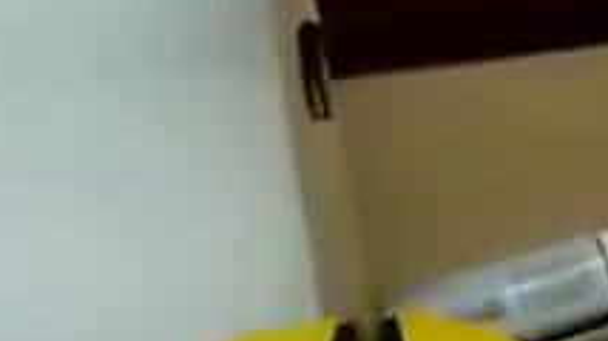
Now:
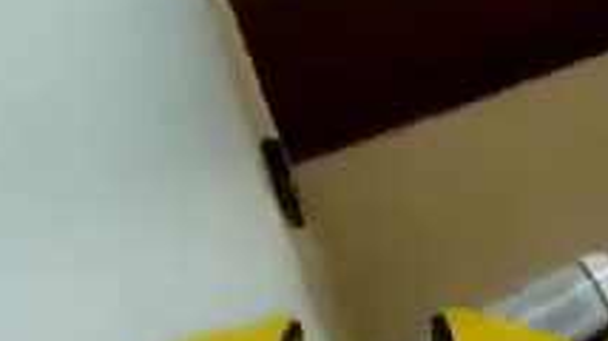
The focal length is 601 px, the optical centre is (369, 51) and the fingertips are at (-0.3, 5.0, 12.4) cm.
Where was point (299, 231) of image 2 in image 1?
[324, 126]
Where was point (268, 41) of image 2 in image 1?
out of view
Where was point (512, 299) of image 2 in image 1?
[526, 258]
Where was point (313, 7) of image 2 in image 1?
out of view
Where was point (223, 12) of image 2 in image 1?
out of view
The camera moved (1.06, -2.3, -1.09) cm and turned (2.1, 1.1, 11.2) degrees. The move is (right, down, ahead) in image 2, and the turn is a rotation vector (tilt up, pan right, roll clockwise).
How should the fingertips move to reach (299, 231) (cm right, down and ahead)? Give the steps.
Same point in image 1: (324, 126)
Lens distortion: too large to triangulate
Depth ≈ 15.4 cm
Right of the camera ≈ -1.8 cm
Down from the camera ≈ 4.8 cm
Offset = (right, down, depth) − fingertips = (-1.8, 4.8, 15.4) − (-0.3, 5.0, 12.4) = (-1.5, -0.2, 3.0) cm
Between the fingers? no
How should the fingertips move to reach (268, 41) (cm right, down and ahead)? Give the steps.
Same point in image 1: out of view, so can't triangulate
Depth ≈ 22.2 cm
Right of the camera = (x − centre x) × depth / focal length = (268 − 369) × 22.2 / 601 = -3.7 cm
Down from the camera = (y − centre y) × depth / focal length = (41 − 51) × 22.2 / 601 = -0.4 cm
Offset = (right, down, depth) − fingertips = (-3.7, -0.4, 22.2) − (-0.3, 5.0, 12.4) = (-3.4, -5.4, 9.8) cm
Between the fingers? no
